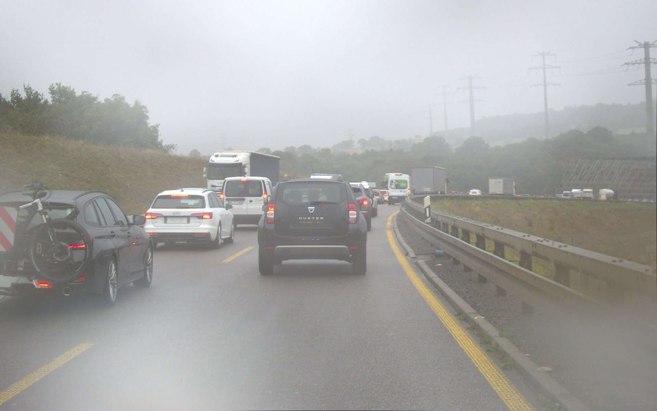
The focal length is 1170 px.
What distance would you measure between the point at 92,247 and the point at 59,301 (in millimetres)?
684

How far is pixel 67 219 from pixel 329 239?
20.4 ft

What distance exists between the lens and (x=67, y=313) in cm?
1277

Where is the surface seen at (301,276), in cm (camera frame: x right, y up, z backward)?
(-40, -119, -1874)

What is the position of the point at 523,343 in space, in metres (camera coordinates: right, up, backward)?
(1.76, -1.26, -10.51)

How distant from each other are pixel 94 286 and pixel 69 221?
2.48 feet

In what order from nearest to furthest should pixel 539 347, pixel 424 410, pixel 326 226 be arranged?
pixel 424 410 < pixel 539 347 < pixel 326 226

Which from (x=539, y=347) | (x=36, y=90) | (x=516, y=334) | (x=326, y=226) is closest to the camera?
(x=539, y=347)

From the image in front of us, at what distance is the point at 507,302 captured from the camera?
45.6 ft

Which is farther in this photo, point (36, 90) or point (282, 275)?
point (282, 275)

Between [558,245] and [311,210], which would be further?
[311,210]

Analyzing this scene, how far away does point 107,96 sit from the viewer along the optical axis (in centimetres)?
1290

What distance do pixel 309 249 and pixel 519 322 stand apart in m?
7.11

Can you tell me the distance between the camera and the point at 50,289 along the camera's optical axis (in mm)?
12494

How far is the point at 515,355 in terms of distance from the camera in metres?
9.95

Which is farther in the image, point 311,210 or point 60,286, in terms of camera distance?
point 311,210

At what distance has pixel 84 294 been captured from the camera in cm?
1279

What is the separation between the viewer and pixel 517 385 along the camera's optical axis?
29.2ft

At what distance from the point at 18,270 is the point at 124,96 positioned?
2.19m

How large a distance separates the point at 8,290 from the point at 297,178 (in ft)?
22.6

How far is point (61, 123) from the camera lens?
1266 cm

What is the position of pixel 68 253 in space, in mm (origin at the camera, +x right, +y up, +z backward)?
(-2799, -569, -12756)

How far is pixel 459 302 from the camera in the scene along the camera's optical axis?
14.8 m
